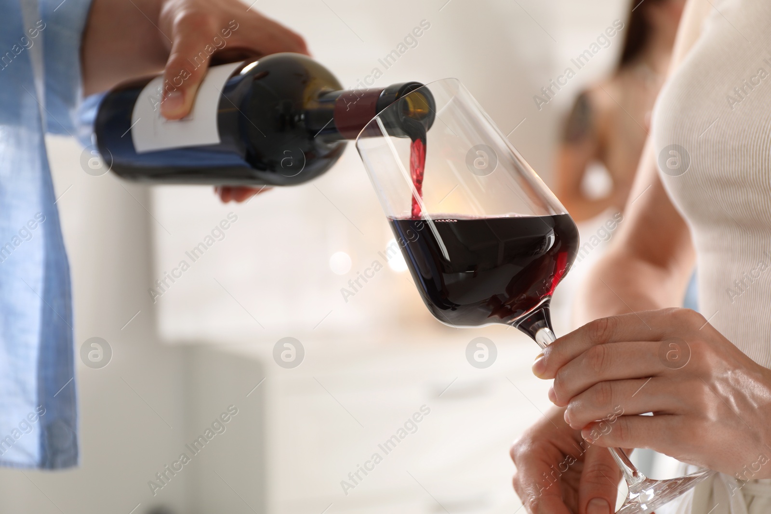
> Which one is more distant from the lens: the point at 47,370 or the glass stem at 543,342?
The farther one is the point at 47,370.
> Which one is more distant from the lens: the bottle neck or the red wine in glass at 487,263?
The farther one is the bottle neck.
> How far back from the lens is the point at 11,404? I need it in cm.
59.7 cm or so.
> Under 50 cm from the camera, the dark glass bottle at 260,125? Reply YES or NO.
NO
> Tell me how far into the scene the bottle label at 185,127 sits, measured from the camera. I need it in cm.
Estimated at 58.6 cm.
